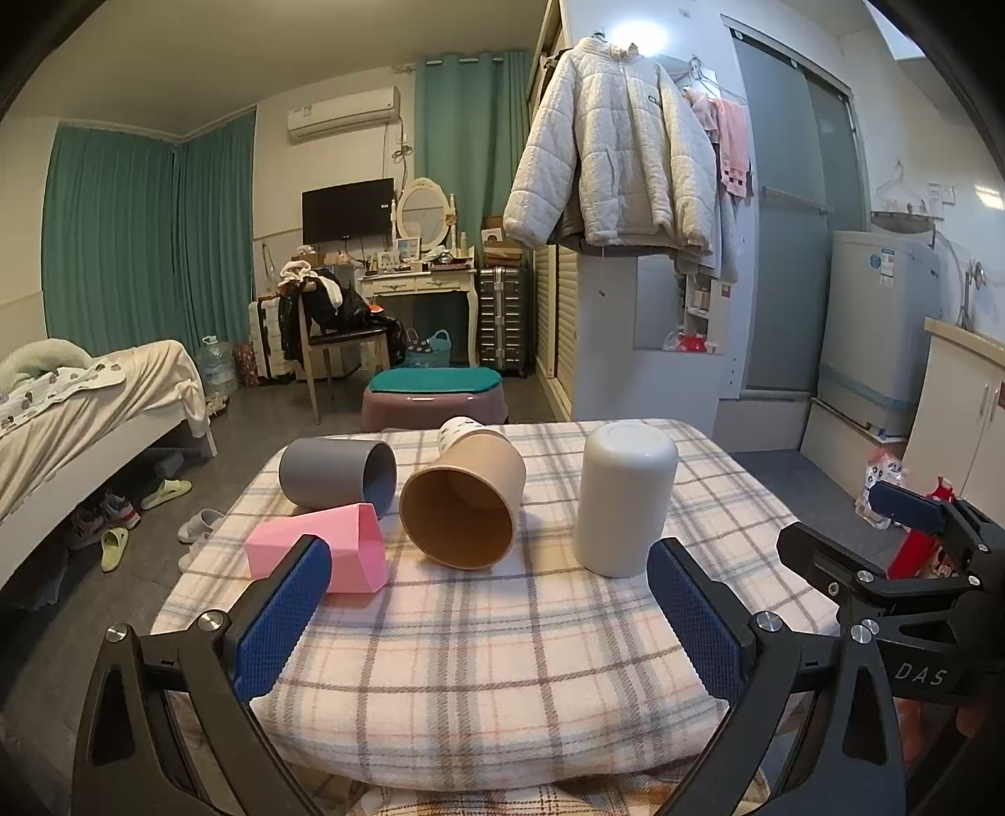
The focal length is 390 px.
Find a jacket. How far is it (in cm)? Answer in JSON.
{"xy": [612, 114], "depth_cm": 79.8}
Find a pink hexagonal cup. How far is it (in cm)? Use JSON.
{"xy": [350, 528], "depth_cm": 23.2}
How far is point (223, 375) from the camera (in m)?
2.292
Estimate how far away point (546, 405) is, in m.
2.026
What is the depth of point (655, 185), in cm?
85.3
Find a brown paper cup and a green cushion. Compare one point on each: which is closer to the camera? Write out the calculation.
Brown paper cup: at (458, 508), depth ≈ 32.9 cm
Green cushion: at (399, 381), depth ≈ 87.7 cm
Comparison: 32.9 < 87.7
Answer: brown paper cup
